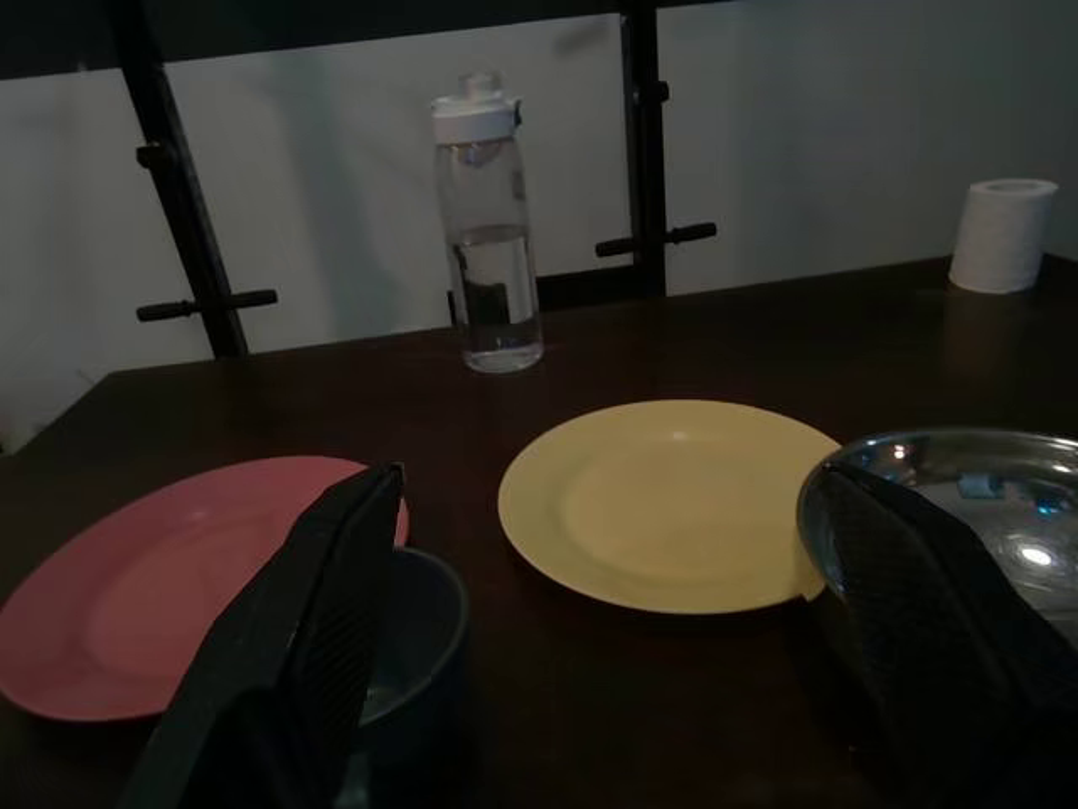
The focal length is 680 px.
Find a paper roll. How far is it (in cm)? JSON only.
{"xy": [1001, 235], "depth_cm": 62.7}
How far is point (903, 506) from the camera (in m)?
0.089
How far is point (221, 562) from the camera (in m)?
0.387
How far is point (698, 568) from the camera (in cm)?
34.5
